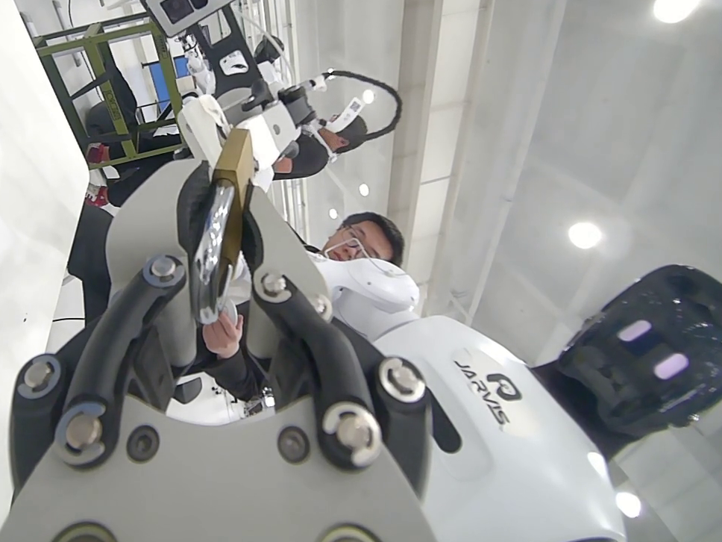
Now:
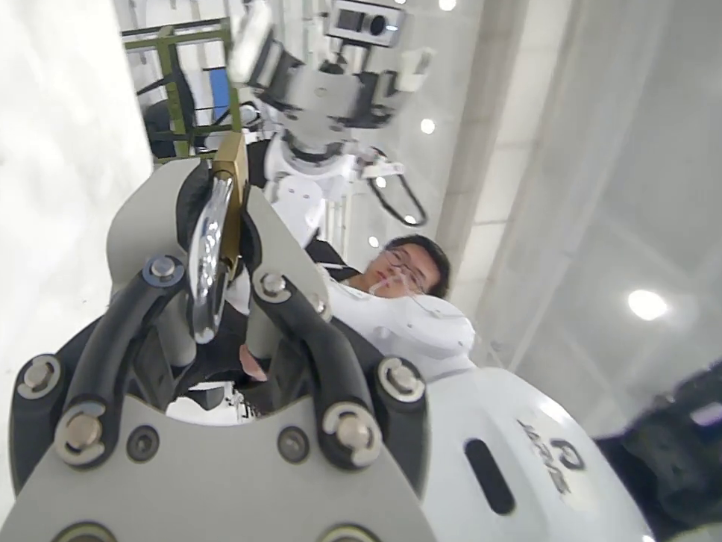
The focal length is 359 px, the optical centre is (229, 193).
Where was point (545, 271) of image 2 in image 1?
[490, 218]
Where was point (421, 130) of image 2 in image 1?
[362, 101]
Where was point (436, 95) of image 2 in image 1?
[372, 66]
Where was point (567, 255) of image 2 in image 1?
[507, 201]
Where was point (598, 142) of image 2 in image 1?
[522, 92]
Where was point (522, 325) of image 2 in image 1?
[476, 270]
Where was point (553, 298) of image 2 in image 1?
[499, 242]
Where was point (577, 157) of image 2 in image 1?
[505, 109]
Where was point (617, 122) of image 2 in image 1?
[538, 72]
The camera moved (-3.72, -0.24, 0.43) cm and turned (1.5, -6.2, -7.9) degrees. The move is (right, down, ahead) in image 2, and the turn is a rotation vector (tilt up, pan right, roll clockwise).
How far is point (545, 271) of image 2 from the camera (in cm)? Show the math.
In image 1: (490, 218)
Lens distortion: too large to triangulate
Depth by eye ≈ 345.9 cm
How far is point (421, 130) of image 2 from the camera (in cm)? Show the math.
In image 1: (362, 101)
Lens distortion: small
Corrected for the turn = (362, 101) rotated by (-1.5, 6.2, 7.9) degrees = (419, 129)
Parallax in x = 419 - 421 = -2 px, too small to triangulate
Depth by eye ≈ 496.2 cm
